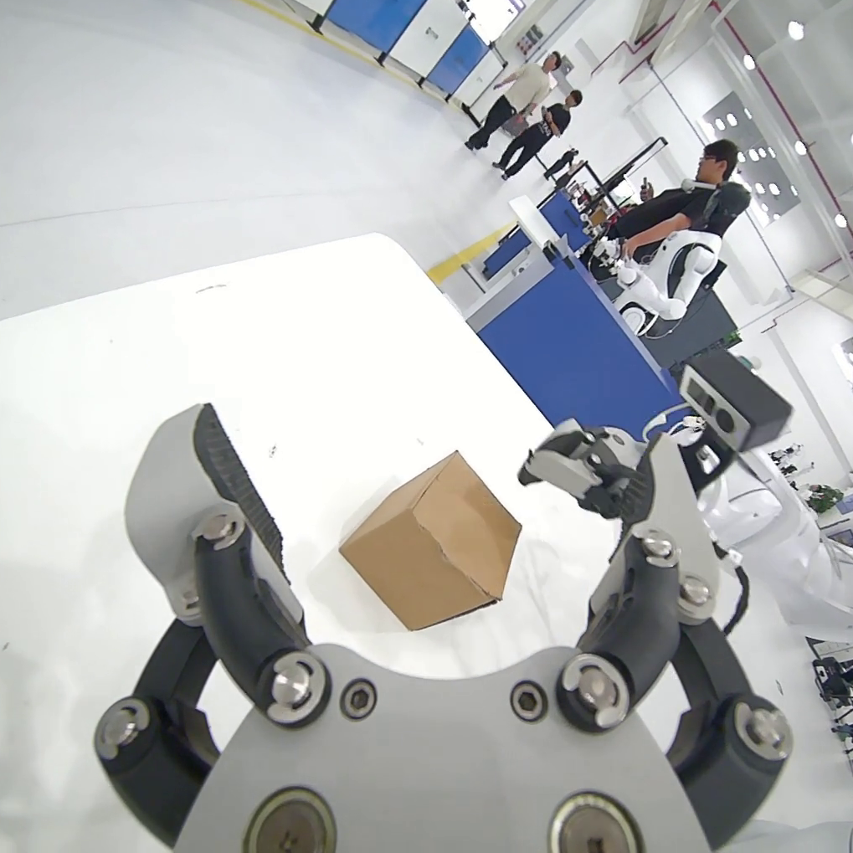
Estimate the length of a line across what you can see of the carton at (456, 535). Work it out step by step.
Actual size ≈ 11.0 cm
Endpoints: (381, 600), (498, 501)
Size in the image = sqrt((498 - 381)^2 + (600 - 501)^2) = 153 px
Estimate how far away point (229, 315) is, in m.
0.317
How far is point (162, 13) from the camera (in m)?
1.783
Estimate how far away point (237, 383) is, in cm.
29.0
